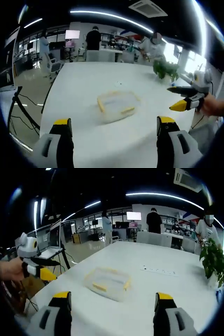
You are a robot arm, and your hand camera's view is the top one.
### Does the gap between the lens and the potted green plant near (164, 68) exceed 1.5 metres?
No.

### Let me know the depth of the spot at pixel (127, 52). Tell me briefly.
2.43 metres or so.

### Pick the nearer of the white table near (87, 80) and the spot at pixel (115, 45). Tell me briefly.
The white table near (87, 80) is in front.

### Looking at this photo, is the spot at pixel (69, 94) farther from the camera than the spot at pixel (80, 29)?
No.

